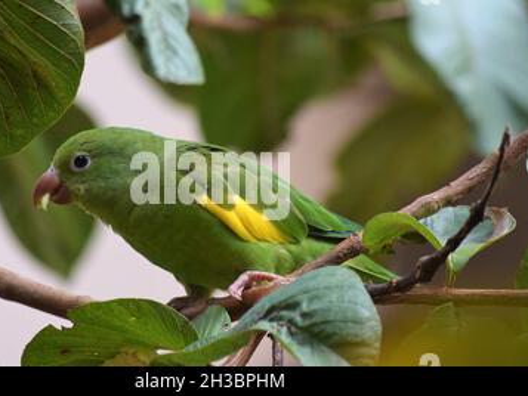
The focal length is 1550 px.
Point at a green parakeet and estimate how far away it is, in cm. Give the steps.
Pixel: (198, 219)
Opposite edges: (53, 166), (385, 272)
Size in pixels = √((385 - 53)² + (272 - 166)²) = 349 px
Actual size ≈ 19.5 cm
Depth = focal length · actual size / size in pixels = 1550 · 19.5 / 349 = 86.6 cm
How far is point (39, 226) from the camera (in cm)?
103.0
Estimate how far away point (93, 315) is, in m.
0.672
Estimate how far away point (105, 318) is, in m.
0.671
